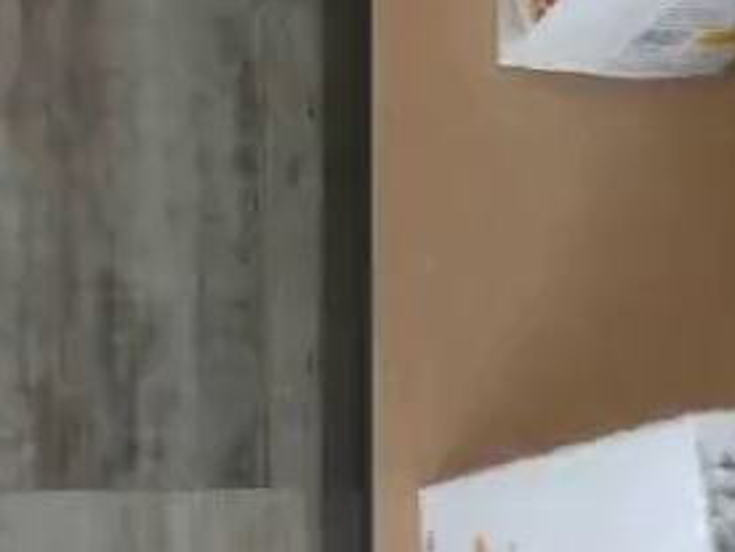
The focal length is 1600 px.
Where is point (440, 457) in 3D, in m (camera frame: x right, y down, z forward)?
(0.018, 0.043, 0.389)

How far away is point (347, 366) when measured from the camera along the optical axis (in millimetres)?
461

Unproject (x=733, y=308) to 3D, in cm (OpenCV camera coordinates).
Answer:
(9.1, 0.8, 40.7)

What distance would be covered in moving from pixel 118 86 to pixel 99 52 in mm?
12

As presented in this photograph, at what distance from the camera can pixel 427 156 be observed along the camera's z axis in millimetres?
402

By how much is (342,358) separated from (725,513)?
10.21 inches

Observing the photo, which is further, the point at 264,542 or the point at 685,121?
the point at 264,542

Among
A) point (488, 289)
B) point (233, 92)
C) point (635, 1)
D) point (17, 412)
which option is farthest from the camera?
point (233, 92)

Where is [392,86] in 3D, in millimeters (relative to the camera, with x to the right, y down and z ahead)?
(6, -48, 405)

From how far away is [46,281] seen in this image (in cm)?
45.2

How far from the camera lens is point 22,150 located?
457mm

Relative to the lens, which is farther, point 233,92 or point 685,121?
point 233,92

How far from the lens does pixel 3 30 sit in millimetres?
463

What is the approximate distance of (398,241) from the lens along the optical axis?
0.397m

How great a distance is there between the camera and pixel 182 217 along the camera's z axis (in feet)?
1.518

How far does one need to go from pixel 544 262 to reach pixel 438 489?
69 mm

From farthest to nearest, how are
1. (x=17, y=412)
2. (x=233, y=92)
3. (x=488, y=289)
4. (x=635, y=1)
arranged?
(x=233, y=92)
(x=17, y=412)
(x=488, y=289)
(x=635, y=1)

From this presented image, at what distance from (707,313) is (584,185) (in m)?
0.044

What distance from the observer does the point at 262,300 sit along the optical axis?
0.462 meters

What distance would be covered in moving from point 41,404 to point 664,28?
19.8cm

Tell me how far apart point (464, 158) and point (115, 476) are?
5.26 inches

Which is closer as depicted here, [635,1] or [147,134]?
[635,1]

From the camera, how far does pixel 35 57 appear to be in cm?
46.4
